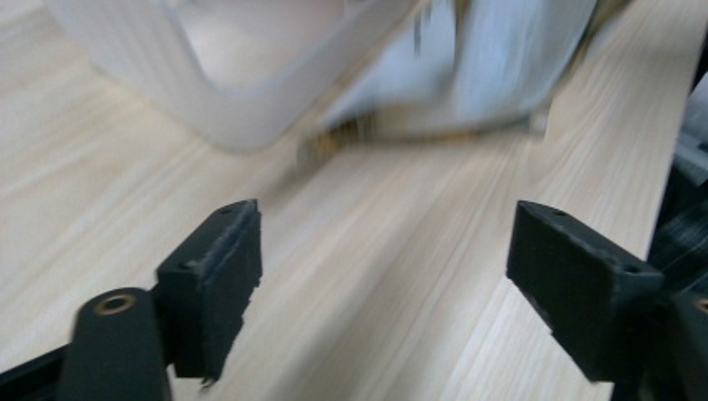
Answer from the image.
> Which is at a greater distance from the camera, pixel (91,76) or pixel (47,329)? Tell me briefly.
Between pixel (91,76) and pixel (47,329), the more distant from the lens is pixel (91,76).
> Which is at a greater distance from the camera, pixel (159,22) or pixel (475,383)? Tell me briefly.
Between pixel (159,22) and pixel (475,383), the more distant from the lens is pixel (475,383).
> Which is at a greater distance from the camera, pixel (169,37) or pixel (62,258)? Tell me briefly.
Between pixel (169,37) and pixel (62,258), the more distant from the lens is pixel (62,258).
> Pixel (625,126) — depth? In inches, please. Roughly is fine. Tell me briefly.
Seen from the camera, pixel (625,126) lies at a depth of 9 inches.
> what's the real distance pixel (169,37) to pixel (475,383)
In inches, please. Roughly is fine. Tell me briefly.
Going straight from pixel (169,37) to pixel (475,383) covers 7 inches.
